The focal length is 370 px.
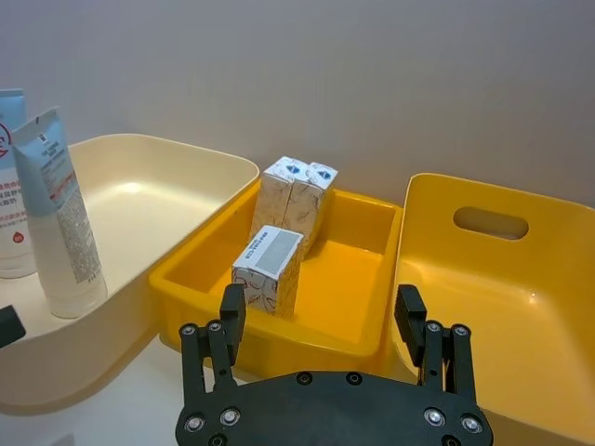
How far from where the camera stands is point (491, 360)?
340 mm

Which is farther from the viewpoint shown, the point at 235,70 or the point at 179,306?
the point at 235,70

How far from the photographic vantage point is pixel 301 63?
0.412 metres

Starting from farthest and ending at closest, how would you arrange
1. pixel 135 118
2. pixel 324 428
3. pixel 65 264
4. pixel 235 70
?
1. pixel 135 118
2. pixel 235 70
3. pixel 65 264
4. pixel 324 428

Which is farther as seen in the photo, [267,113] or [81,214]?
[267,113]

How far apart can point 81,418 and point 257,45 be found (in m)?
0.395

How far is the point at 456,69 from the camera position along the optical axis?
0.364 meters

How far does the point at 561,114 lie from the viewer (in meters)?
0.351

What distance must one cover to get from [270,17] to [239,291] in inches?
13.81

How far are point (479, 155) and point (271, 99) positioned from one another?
0.246m

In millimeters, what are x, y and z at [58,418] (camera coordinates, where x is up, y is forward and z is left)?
(-136, 251, 167)

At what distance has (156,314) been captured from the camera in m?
0.305

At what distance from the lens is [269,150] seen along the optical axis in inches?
18.75

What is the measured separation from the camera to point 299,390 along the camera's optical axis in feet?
0.385

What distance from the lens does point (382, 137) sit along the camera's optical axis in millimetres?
420

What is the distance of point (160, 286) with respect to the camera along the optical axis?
0.895 ft

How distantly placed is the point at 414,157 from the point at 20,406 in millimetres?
418

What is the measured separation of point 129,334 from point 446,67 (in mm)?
383

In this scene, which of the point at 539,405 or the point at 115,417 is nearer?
the point at 115,417

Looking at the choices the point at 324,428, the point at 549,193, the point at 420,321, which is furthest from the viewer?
the point at 549,193

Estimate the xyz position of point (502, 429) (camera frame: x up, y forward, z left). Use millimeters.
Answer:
(-93, 162, -91)

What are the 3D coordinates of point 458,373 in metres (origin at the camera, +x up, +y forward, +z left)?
(-0.055, 0.132, -0.058)

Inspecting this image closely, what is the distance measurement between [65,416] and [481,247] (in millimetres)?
429
